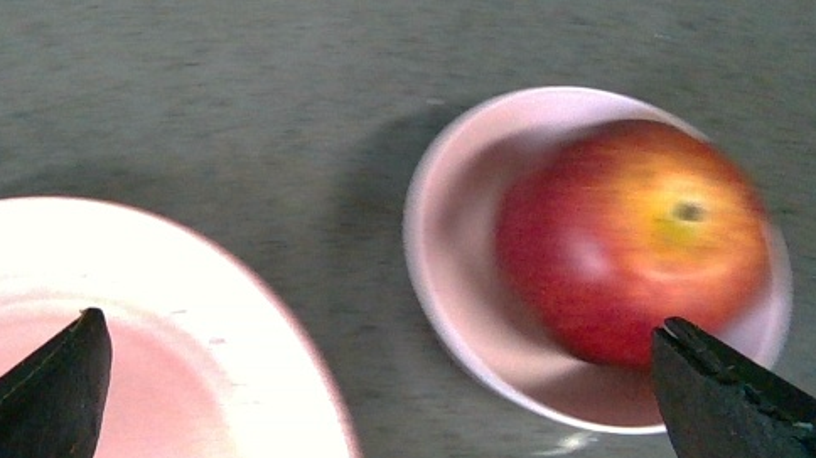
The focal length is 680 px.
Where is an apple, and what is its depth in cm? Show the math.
Position in the image: (638, 228)
Edge pixels: (537, 314), (737, 167)
Apparent size = √((737 − 537)² + (314 − 167)²) = 248 px
Real size ≈ 7.6 cm
Distance = focal length × real size / apparent size = 680 × 7.6 / 248 = 20.8 cm
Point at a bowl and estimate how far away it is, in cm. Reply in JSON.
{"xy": [479, 154], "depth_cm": 25.2}
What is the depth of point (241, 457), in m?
0.227
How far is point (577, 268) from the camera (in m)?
0.205
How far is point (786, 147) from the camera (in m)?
0.288
